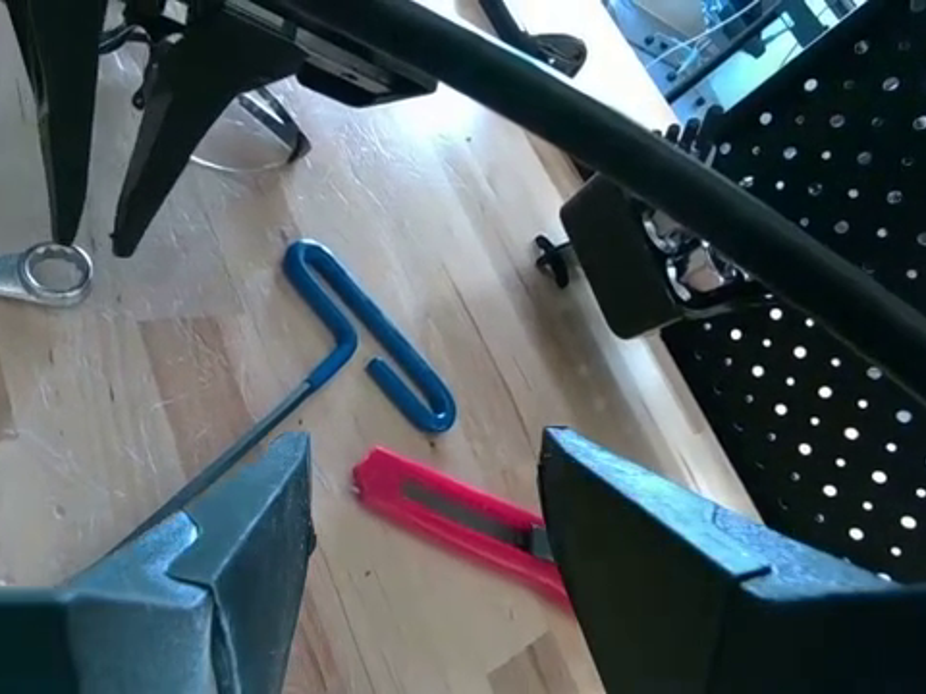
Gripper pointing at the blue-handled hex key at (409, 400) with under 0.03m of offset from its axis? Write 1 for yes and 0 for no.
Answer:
0
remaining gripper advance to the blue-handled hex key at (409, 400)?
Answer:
14.8cm
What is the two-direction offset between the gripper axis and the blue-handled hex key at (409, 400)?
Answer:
right: 0.5cm, down: 5.9cm
